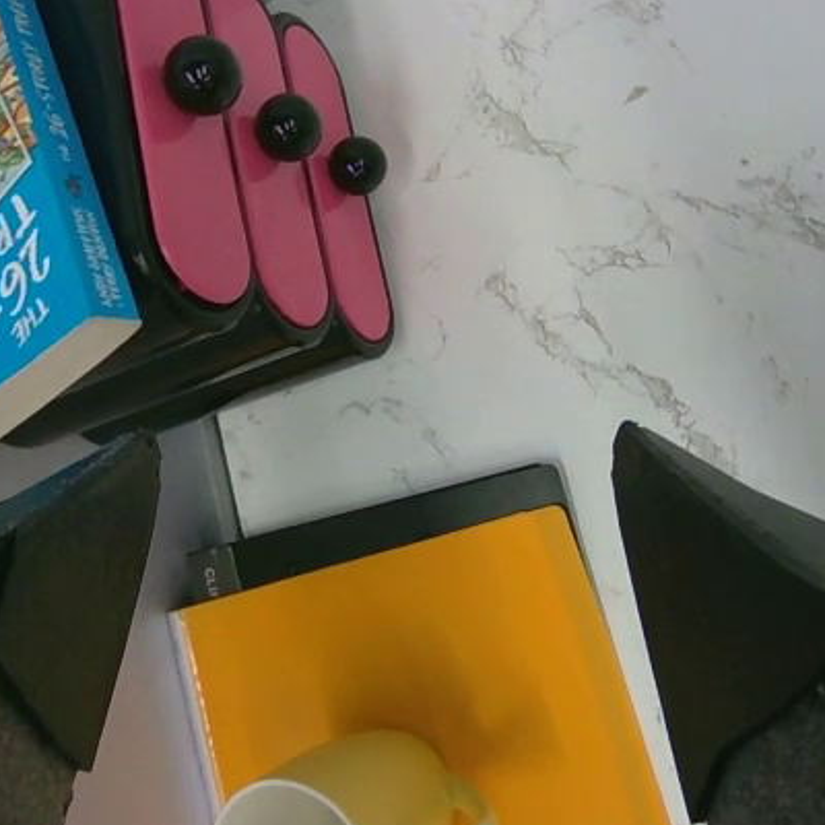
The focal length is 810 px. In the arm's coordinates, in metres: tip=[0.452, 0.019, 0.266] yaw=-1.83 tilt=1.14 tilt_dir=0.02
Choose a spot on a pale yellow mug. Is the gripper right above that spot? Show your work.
Pale yellow mug: pixel (368, 786)
Going straight down, the gripper lands at: (671, 474)
Error right in the image ~ -0.112 m
Error up in the image ~ -0.126 m
Image right, in the arm's axes = (cos(yaw), sin(yaw)) = (cos(-1.83), sin(-1.83)) = (-0.256, -0.967)
Image up, in the arm's axes = (-sin(yaw), cos(yaw)) = (0.967, -0.256)
Move = error right * image right + error up * image up = -0.112 * (-0.256, -0.967) + (-0.126) * (0.967, -0.256) = (-0.093, 0.141) m
Target = tip + move = (0.452, 0.019) + (-0.093, 0.141) = (0.359, 0.160) m
Distance to move = sqrt((-0.093)**2 + 0.141**2) = 0.169 m
Lined up (within 0.02 m)? 0.169 >= 0.02, so no
